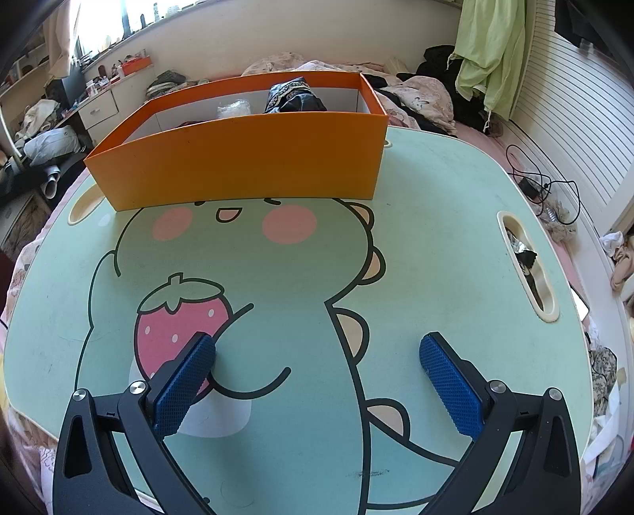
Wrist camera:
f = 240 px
Please compare the point at 120,375 and the mint-green cartoon table @ 436,237 and say which is nearer to the camera.
(A) the mint-green cartoon table @ 436,237
(B) the point at 120,375
B
What's the depth of the orange box @ 246,166 in this frame?
(A) 22cm
(B) 13cm
(C) 36cm
B
Estimate the distance between the camera and the point at 276,139.
(A) 12cm
(B) 6cm
A
What's the range from the camera to the point at 469,261?
(A) 28cm
(B) 13cm
B
Which one is less deep in the scene, the point at 200,214 or the point at 232,302?
(A) the point at 200,214
(B) the point at 232,302
B
Depth estimate for the point at 272,247, please.
(A) 13cm
(B) 7cm
A
